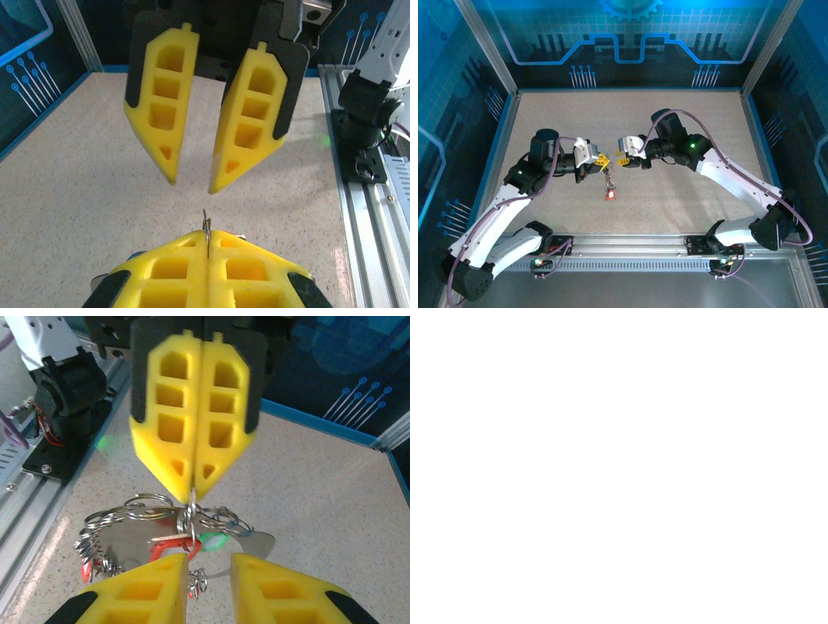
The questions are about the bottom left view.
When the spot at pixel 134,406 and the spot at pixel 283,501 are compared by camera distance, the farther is the spot at pixel 283,501.
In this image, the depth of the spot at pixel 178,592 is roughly 6.8 centimetres.
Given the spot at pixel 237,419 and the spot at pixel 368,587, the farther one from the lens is the spot at pixel 368,587.
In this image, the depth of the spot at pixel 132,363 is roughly 9.1 centimetres.
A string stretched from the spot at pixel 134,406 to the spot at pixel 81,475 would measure 35.7 centimetres.
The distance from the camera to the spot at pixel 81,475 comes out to 40.3 centimetres.
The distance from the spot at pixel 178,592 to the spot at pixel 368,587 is 49.6 centimetres.
